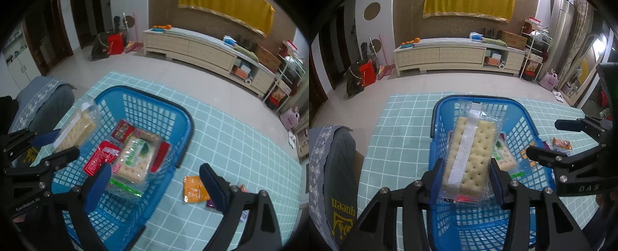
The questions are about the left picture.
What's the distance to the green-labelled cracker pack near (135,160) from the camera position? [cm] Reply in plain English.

Seen from the camera, the green-labelled cracker pack near (135,160) lies at a depth of 17.8 cm.

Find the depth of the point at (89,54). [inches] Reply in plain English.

The range from the camera to the point at (89,54) is 63.2 in.

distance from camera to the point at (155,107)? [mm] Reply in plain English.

The point at (155,107) sits 210 mm from the camera.

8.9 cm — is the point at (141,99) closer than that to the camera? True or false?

false

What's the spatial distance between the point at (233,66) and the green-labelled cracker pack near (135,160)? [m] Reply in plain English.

The Euclidean distance from the point at (233,66) to the green-labelled cracker pack near (135,160) measures 1.530 m.

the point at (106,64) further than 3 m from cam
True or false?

false

